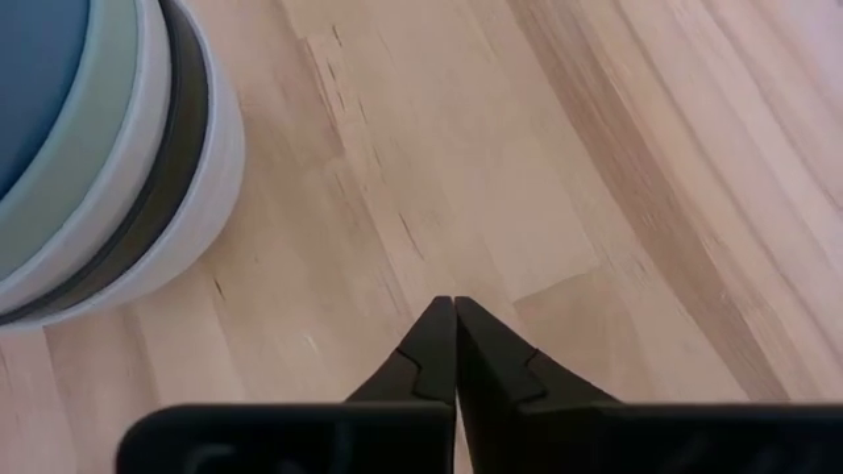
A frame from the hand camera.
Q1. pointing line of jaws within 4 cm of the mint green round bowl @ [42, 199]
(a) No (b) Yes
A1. (a) No

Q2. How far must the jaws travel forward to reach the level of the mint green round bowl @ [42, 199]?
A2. 0.6 cm

